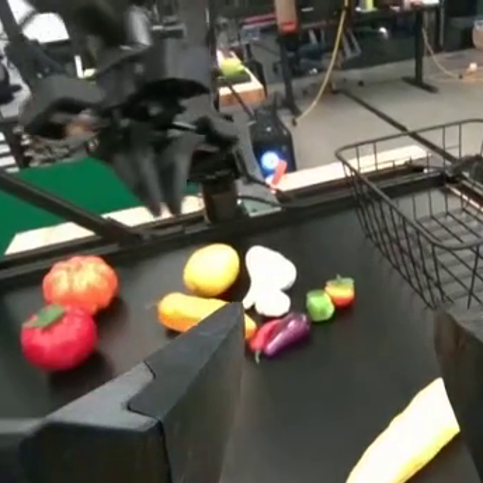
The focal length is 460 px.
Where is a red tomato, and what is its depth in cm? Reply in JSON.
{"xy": [59, 334], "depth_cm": 44.8}
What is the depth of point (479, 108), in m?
3.562
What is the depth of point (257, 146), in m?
2.191
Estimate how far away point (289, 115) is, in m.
3.900
